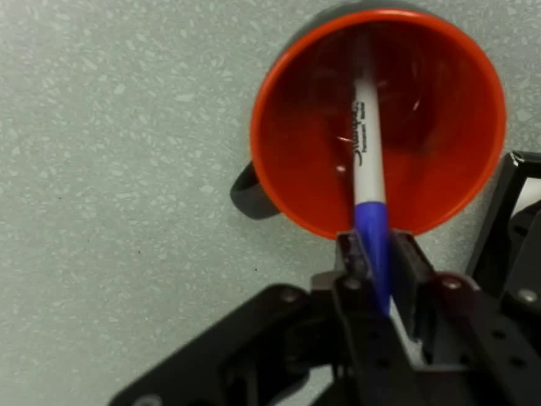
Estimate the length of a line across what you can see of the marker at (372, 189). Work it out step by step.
Physical span ≈ 1.2 cm
Edges: (353, 191), (384, 189)
Apparent span = √((384 - 353)² + (191 - 189)²) = 31 px
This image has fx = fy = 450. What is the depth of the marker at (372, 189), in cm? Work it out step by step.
Depth = focal length · physical span / apparent span = 450 · 1.2 / 31 = 17.4 cm
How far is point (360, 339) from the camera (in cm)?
9.6
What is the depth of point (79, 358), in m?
0.38
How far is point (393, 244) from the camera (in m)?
0.16
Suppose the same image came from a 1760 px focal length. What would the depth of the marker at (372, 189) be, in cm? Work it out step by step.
Depth = focal length · physical span / apparent span = 1760 · 1.2 / 31 = 68.1 cm
